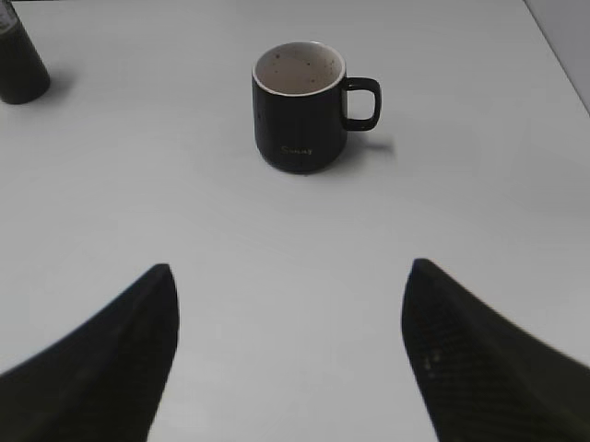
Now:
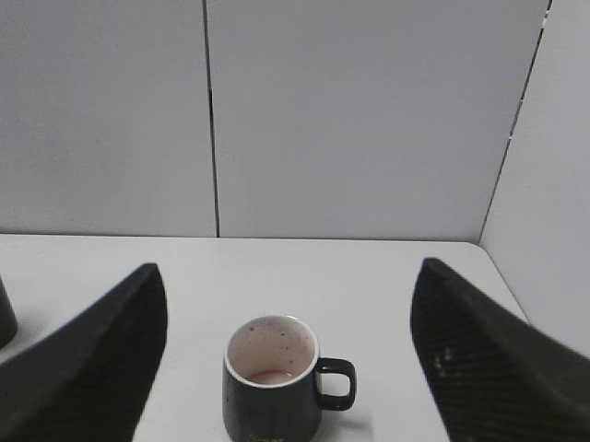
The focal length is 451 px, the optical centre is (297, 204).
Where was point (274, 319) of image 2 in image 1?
[299, 47]
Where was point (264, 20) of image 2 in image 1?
out of view
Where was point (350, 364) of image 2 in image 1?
[376, 82]
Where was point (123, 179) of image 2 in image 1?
out of view
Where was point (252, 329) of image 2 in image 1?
[278, 56]
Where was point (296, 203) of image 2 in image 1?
out of view
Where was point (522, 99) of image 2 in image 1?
out of view
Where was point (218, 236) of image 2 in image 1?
out of view
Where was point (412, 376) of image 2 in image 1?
[435, 109]
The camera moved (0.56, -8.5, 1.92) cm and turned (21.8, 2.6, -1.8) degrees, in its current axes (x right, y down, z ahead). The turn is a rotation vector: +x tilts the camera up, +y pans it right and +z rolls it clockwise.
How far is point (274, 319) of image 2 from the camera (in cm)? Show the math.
Same point in image 1: (299, 47)
Lens distortion: small
Without the rotation = (299, 47) rotated by (-21.8, -2.6, 1.8) degrees = (281, 224)
Parallax in y = 224 − 319 = -95 px
Pixels from centre = 224 − 204 = 20 px
Depth = (focal length × move down − pixels from centre × move ahead) / parallax = (451 × (-8.5) − 20 × 1.92) / (-95) = (-3833.5 − 38.4) / (-95) = -3871.9 / (-95) = 40.8 cm
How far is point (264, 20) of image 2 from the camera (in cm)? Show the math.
Same point in image 1: out of view, so can't triangulate
Depth ≈ 51.8 cm
